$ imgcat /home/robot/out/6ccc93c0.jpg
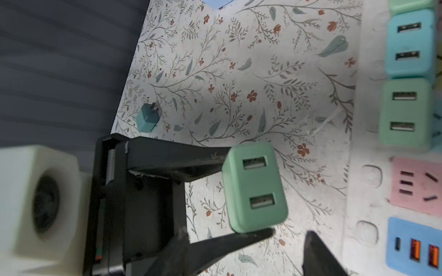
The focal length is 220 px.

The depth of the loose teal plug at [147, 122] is 48.3 cm.
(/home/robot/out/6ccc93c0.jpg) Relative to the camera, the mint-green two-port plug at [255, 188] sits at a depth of 11.3 cm.
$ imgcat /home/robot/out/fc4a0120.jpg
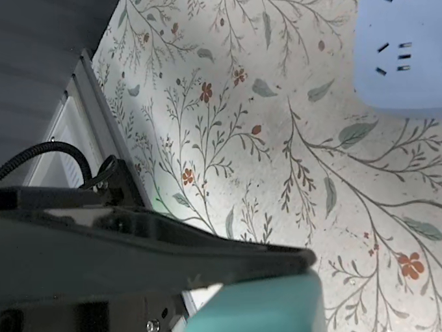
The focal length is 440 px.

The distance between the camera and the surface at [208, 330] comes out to 8.4 cm.
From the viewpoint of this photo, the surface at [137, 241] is 11.2 cm away.
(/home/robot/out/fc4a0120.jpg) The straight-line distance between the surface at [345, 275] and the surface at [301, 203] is 5.9 cm.
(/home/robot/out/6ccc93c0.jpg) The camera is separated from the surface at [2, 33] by 50.6 cm.
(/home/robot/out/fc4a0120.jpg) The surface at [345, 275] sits 28.4 cm from the camera.
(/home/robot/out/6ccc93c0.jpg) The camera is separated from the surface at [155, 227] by 16.0 cm.
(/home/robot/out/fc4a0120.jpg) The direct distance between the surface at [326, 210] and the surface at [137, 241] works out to 21.2 cm.
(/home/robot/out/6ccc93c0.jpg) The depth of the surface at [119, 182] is 14.5 cm.
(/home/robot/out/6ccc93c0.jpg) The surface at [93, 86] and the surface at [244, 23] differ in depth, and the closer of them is the surface at [244, 23].
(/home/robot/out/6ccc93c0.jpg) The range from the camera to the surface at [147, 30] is 59.3 cm.
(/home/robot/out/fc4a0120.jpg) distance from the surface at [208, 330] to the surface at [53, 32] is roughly 62.5 cm
